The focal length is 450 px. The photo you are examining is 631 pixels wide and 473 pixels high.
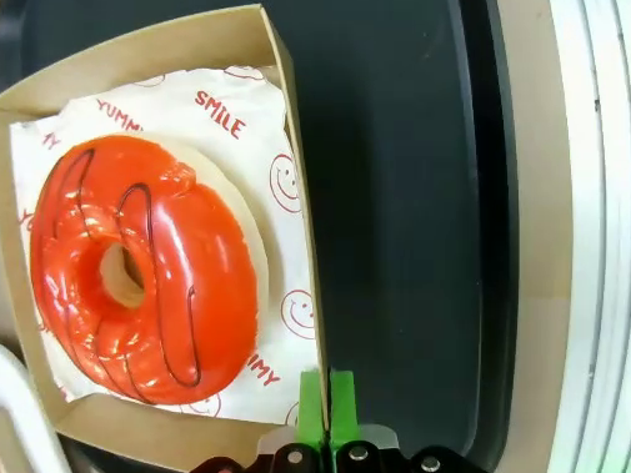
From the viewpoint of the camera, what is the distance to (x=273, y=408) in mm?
148

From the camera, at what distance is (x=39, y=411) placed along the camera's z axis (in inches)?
9.18

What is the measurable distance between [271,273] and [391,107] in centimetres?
9.8

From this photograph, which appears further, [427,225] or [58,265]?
[427,225]

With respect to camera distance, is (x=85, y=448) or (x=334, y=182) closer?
(x=334, y=182)

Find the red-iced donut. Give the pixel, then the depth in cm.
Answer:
[145,266], 11.9 cm

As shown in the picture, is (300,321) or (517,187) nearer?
(300,321)

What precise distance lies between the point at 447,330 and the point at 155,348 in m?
0.132

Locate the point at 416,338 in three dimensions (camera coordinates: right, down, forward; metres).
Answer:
(0.047, 0.047, 0.203)

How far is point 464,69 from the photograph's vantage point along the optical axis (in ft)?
0.594

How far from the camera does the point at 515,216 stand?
17.7 centimetres

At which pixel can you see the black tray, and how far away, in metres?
(394, 147), 0.192 metres

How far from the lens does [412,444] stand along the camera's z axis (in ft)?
0.694

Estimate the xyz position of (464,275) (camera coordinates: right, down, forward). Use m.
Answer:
(0.066, 0.017, 0.194)

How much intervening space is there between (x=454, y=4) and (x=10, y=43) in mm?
250

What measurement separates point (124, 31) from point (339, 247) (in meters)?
0.158

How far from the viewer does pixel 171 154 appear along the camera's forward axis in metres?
0.120

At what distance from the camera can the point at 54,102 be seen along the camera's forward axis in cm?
14.4

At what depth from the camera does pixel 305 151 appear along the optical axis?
0.199 m
